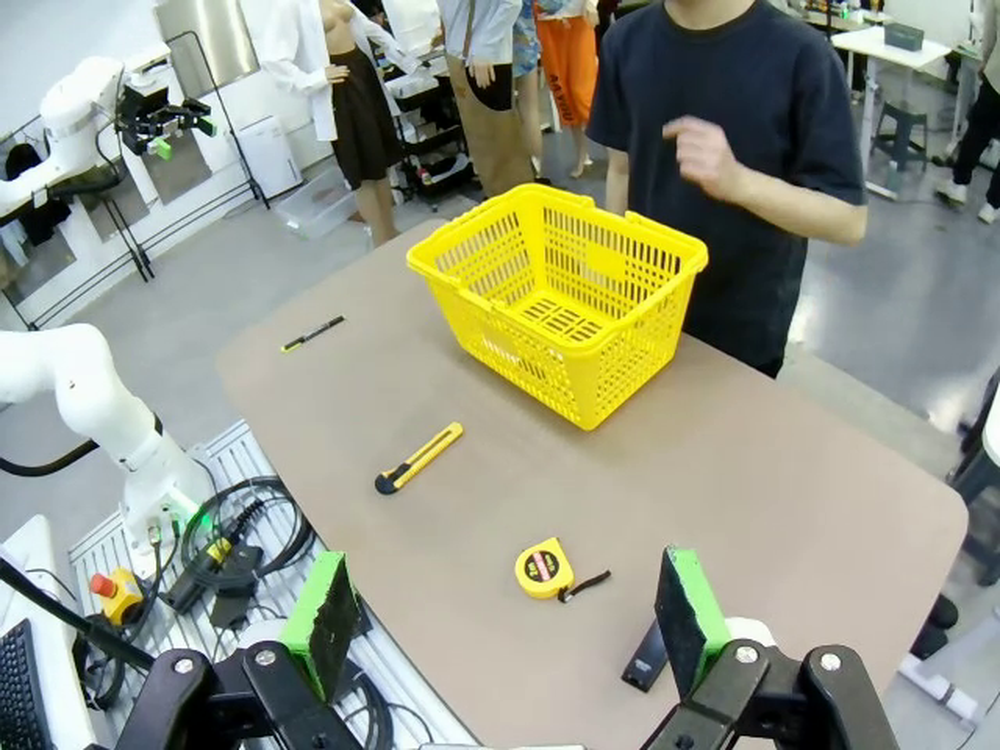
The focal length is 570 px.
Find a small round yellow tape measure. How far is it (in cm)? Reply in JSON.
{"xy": [542, 571], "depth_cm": 60.0}
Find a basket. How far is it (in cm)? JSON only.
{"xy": [564, 292], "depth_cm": 92.9}
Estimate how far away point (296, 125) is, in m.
4.03
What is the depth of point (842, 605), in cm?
50.9
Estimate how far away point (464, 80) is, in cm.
202.7
